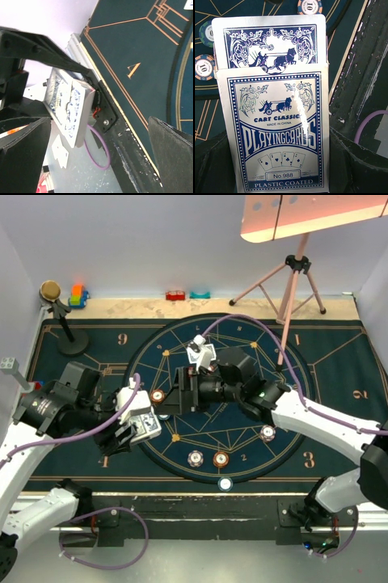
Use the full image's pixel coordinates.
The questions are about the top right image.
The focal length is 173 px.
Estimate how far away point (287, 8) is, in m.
0.29
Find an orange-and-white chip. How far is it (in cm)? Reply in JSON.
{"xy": [202, 67], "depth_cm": 27.7}
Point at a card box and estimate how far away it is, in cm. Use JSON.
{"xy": [279, 120], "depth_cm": 10.4}
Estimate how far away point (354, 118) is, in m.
0.34
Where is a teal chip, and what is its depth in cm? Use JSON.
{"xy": [206, 34], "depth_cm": 27.6}
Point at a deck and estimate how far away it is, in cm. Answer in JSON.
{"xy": [270, 40], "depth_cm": 9.6}
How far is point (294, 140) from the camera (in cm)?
10.8
